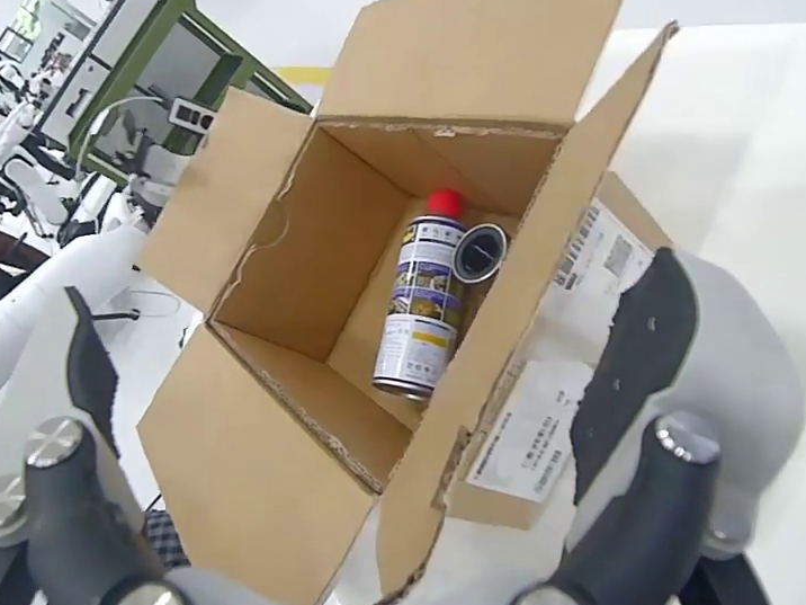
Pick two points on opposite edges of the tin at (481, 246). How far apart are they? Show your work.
Real size ≈ 5.1 cm
Edge pixels: (475, 283), (485, 223)
Size in pixels = √((485 − 475)² + (283 − 223)²) = 61 px
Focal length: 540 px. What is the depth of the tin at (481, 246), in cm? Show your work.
Depth = focal length × real size / size in pixels = 540 × 5.1 / 61 = 45.1 cm
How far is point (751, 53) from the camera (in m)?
0.41
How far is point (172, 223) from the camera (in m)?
0.65
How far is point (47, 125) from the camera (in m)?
1.89
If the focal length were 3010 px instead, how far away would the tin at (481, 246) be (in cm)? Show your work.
Depth = focal length × real size / size in pixels = 3010 × 5.1 / 61 = 251.7 cm
